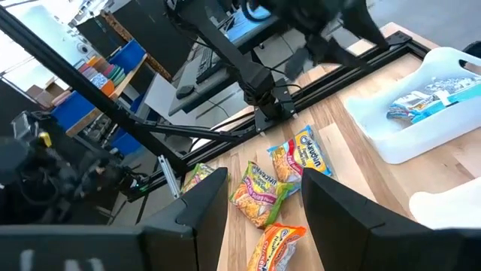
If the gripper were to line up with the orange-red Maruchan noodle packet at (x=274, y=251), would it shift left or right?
Right.
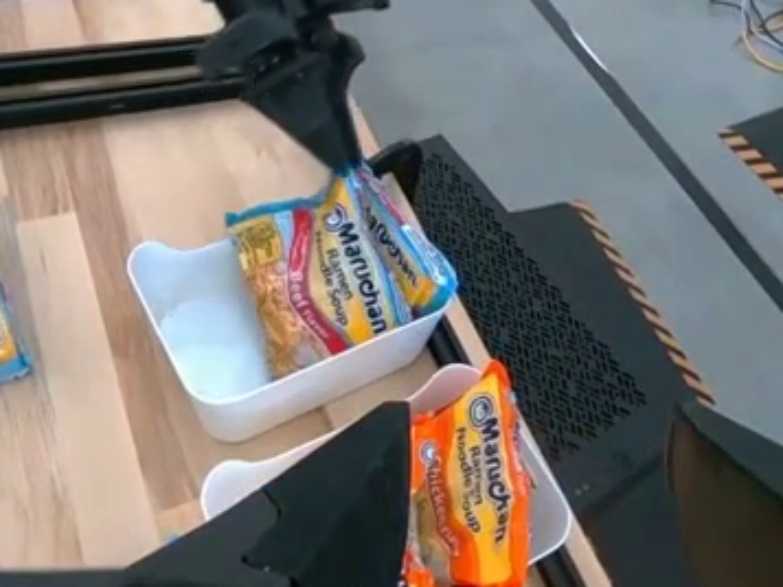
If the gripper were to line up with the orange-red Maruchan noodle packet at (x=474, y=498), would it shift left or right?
Left.
